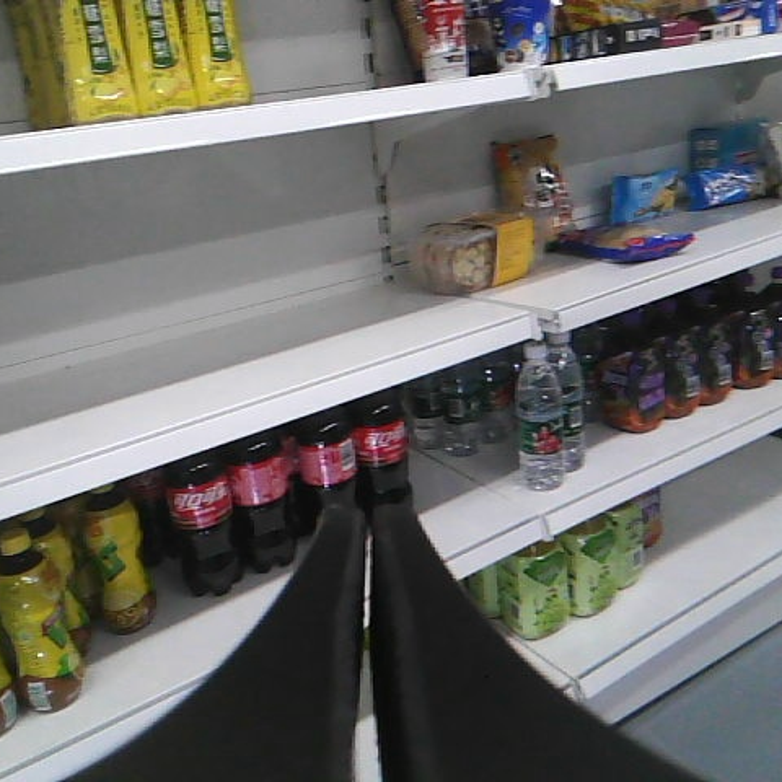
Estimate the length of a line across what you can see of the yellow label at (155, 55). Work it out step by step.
Real size: about 5.5 cm
Endpoints: (131, 61), (185, 49)
Apparent size = sqrt((185 - 131)^2 + (61 - 49)^2) = 55 px
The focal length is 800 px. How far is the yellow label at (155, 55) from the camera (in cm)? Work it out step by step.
Depth = focal length * real size / apparent size = 800 * 5.5 / 55 = 80.0 cm
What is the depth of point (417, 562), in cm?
9.8
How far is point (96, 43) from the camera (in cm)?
77.9
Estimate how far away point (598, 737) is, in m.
0.064
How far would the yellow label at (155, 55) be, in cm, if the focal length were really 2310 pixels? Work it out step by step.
Depth = focal length * real size / apparent size = 2310 * 5.5 / 55 = 231.0 cm
